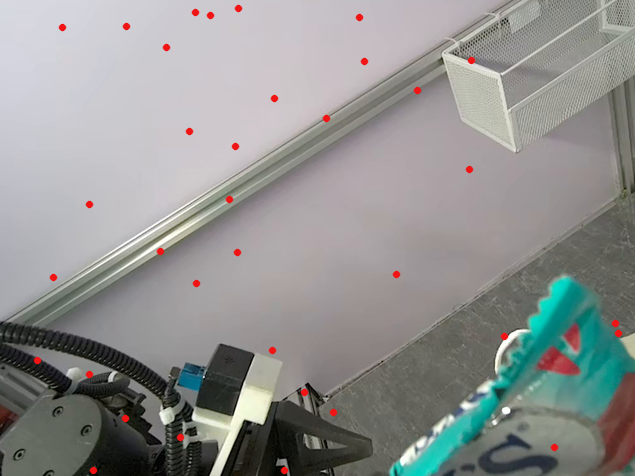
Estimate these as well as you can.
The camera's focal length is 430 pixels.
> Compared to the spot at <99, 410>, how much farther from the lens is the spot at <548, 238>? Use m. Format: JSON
{"estimate_m": 0.490}
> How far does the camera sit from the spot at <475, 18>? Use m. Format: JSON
{"estimate_m": 0.597}
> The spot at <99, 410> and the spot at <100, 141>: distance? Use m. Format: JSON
{"estimate_m": 0.388}
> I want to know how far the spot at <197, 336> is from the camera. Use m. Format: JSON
{"estimate_m": 0.733}
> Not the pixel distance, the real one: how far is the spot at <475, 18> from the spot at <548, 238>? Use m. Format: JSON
{"estimate_m": 0.417}
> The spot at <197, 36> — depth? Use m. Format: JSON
{"estimate_m": 0.562}
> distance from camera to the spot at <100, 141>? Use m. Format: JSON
{"estimate_m": 0.593}
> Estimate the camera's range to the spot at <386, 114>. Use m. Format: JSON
{"estimate_m": 0.634}
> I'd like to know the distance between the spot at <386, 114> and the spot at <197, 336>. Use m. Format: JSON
{"estimate_m": 0.445}
